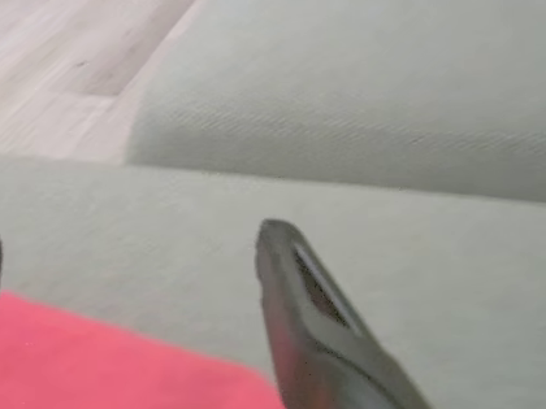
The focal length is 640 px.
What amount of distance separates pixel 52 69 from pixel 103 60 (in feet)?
0.39

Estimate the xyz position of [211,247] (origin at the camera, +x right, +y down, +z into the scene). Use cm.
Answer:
(-3.0, 2.1, 31.6)

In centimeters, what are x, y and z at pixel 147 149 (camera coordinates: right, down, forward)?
(-10.6, -4.7, 54.0)

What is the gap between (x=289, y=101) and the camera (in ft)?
1.70

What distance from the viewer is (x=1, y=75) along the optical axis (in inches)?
53.58

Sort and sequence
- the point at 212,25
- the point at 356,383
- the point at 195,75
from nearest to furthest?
the point at 356,383, the point at 195,75, the point at 212,25

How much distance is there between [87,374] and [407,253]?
177mm

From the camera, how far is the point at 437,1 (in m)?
0.61

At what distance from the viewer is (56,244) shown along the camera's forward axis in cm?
31.1

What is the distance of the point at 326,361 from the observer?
8.3 centimetres

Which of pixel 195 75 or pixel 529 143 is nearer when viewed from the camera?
pixel 529 143

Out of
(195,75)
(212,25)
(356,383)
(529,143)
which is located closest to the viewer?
(356,383)

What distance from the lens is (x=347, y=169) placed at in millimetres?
503

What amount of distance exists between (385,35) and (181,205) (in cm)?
29.5

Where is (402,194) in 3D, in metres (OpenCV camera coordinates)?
(0.070, -0.006, 0.388)

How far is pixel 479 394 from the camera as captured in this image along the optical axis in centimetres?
24.9

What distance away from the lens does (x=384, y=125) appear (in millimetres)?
501

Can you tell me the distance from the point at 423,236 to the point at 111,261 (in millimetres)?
152

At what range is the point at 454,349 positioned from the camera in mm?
266

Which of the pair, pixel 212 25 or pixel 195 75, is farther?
pixel 212 25

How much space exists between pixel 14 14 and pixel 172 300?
1.65 metres

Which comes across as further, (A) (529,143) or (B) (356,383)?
(A) (529,143)

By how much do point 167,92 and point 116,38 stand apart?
105.1cm
